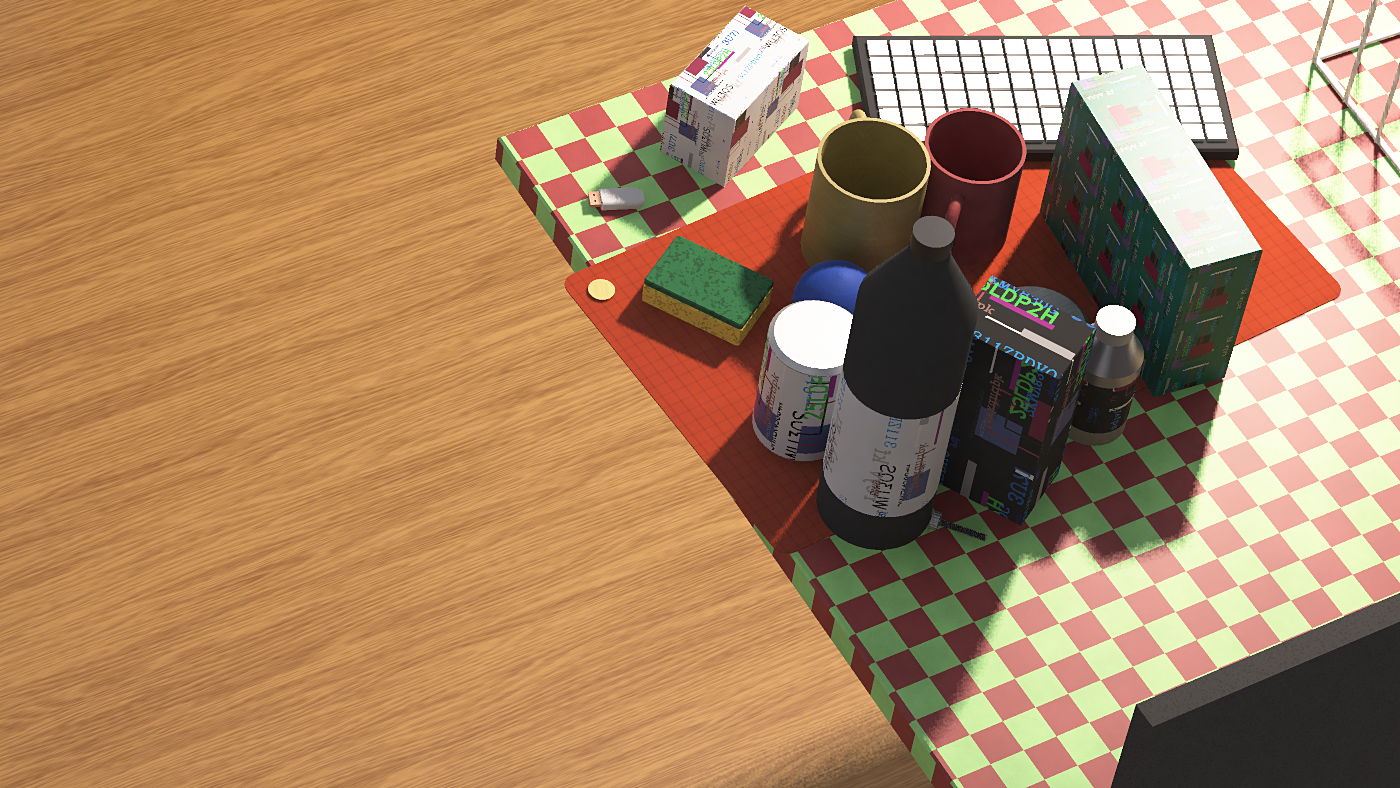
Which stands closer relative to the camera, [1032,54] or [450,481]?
[1032,54]

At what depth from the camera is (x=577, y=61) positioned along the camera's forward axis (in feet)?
16.83

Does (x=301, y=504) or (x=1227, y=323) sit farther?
(x=301, y=504)

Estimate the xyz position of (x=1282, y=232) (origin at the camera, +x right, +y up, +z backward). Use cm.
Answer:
(46.7, 12.9, -382.9)

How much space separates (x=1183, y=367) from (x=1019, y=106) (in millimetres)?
299

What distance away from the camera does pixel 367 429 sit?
4.78 metres

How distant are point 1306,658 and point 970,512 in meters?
0.49

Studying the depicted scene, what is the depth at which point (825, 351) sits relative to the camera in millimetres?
3551

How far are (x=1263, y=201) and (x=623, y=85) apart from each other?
1.39 metres

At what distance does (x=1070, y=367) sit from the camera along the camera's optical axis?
11.454 feet

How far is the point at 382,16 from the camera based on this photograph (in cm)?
514.0

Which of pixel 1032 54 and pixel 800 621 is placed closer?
pixel 1032 54

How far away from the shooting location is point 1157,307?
3.65 m

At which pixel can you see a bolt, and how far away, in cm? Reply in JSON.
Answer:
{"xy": [952, 526], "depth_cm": 359.0}

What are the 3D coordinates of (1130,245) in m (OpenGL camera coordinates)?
(0.331, 0.114, -3.672)

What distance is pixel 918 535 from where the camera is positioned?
3.59 meters

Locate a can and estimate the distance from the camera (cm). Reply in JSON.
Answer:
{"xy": [800, 379], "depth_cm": 354.7}

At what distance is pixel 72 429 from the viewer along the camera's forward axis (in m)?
4.74

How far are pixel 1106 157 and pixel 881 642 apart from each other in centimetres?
43.3
